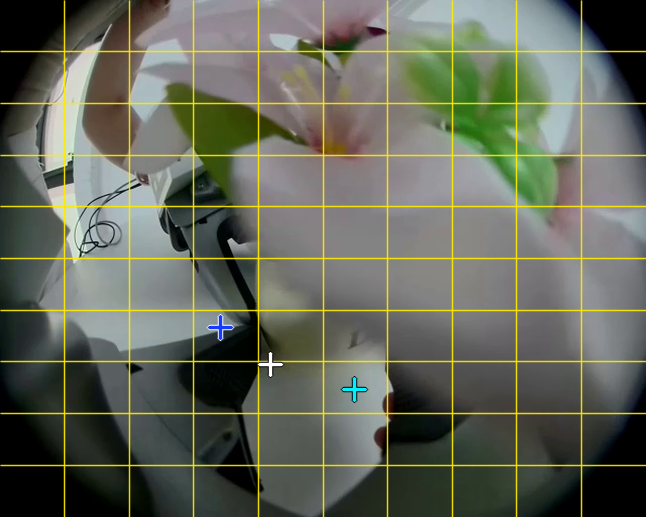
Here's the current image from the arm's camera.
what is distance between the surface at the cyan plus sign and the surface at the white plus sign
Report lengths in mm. 68
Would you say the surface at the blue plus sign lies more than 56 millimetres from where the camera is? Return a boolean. true
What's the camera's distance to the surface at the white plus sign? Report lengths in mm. 99
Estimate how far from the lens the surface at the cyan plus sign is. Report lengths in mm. 95
